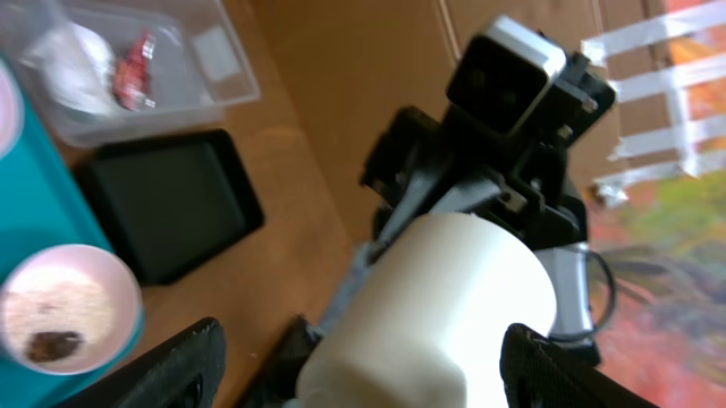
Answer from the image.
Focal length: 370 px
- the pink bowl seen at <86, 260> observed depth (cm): 38
